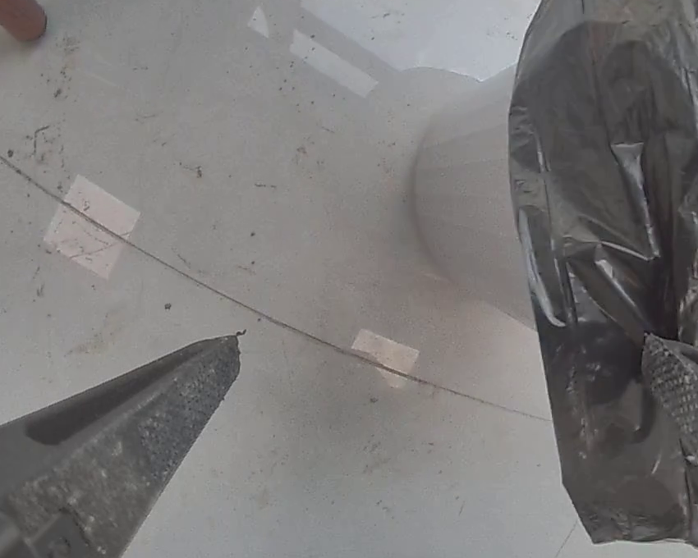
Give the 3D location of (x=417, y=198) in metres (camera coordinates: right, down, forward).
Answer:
(0.051, -0.060, 0.316)

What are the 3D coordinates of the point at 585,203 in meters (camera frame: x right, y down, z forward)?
(0.054, -0.015, 0.088)

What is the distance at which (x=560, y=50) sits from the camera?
0.083 metres

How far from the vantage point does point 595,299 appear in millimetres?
93

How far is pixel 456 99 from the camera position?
0.301 m

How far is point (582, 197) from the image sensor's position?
0.288 ft

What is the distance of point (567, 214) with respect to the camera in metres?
0.090

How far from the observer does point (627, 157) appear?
0.080 metres

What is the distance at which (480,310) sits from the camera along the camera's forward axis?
354 millimetres

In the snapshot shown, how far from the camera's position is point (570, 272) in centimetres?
9.1

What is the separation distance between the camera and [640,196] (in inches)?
3.21

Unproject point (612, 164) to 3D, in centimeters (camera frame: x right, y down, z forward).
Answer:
(5.9, -2.3, 8.2)
